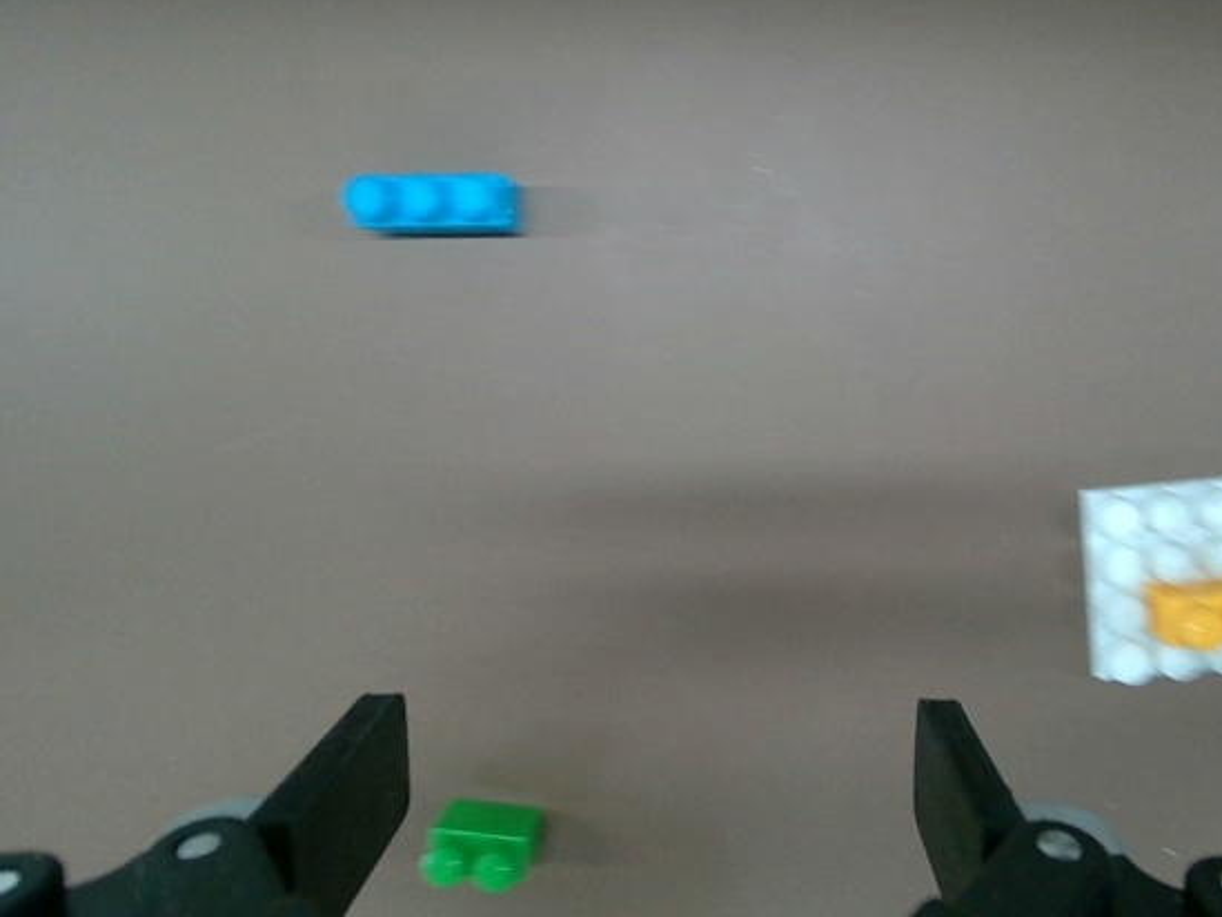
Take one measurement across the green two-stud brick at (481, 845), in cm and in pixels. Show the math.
Physical size ≈ 7.4 cm
Opposite edges: (427, 838), (539, 853)
Size in pixels = √((539 − 427)² + (853 − 838)²) = 113 px
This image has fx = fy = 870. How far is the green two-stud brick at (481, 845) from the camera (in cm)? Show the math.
Distance = focal length × physical size / size in pixels = 870 × 7.4 / 113 = 57.0 cm
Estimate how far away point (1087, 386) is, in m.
0.56
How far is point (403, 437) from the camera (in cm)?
57.9
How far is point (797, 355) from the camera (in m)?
0.57
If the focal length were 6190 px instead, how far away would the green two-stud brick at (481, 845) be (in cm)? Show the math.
Distance = focal length × physical size / size in pixels = 6190 × 7.4 / 113 = 405.4 cm
